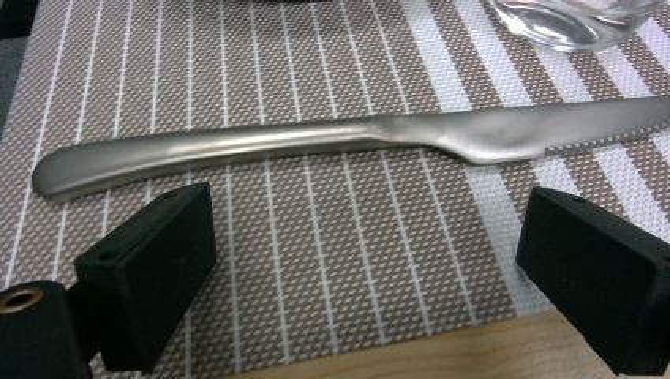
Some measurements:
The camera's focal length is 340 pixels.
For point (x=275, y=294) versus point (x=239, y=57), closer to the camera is point (x=275, y=294).
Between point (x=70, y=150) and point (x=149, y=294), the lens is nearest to point (x=149, y=294).
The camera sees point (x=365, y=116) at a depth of 11.5 centimeters.
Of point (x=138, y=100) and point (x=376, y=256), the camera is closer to point (x=376, y=256).
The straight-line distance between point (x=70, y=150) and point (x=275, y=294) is 8.0 centimeters.
